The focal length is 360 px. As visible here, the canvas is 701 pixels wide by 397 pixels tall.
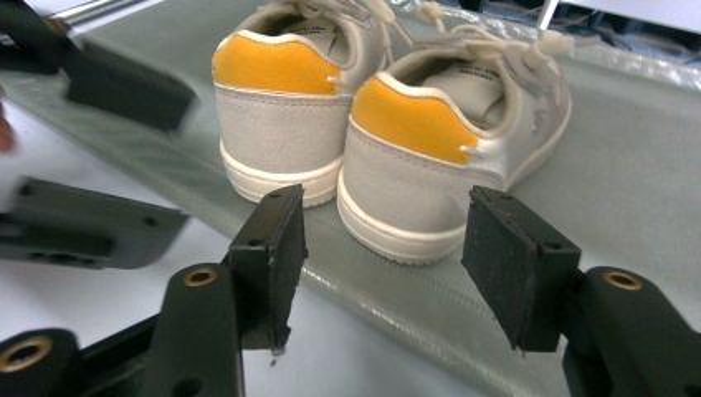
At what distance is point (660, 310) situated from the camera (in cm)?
6.0

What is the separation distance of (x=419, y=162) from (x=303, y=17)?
0.081 meters

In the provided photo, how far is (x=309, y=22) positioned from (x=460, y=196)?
3.66 inches

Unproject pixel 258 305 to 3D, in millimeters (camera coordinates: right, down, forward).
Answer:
(-18, 21, 71)

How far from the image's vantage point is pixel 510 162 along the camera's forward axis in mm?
110

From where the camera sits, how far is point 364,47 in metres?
0.135

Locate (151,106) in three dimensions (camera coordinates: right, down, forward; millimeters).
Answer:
(-78, -36, 141)

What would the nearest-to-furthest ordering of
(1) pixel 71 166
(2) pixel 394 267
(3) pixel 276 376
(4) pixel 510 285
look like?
(4) pixel 510 285 < (3) pixel 276 376 < (2) pixel 394 267 < (1) pixel 71 166

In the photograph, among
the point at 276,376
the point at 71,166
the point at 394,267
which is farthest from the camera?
the point at 71,166

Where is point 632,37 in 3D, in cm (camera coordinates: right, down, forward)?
(126.1, -71.9, 159.3)

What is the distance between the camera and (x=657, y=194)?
17.7 centimetres

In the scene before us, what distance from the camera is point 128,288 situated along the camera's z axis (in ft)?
0.451

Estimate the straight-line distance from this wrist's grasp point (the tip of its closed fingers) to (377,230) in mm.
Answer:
22

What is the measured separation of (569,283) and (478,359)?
6.0cm

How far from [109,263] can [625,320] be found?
0.392 ft

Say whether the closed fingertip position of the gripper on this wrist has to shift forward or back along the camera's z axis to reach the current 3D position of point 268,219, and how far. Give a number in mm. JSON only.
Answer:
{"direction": "back", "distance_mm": 31}

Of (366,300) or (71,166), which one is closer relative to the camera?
(366,300)

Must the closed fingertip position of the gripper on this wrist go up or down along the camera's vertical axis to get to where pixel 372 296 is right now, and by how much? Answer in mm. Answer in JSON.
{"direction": "down", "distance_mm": 30}

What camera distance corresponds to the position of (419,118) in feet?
0.359

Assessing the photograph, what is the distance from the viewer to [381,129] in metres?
0.116

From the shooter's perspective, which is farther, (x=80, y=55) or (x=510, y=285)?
(x=80, y=55)

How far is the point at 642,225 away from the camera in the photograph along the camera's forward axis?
0.536 ft

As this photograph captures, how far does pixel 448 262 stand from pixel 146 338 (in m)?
0.114

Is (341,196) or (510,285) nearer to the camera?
(510,285)

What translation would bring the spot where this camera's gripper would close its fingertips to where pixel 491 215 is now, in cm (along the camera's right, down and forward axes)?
(2.6, -0.2, -2.5)

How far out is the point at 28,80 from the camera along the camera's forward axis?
0.220 metres
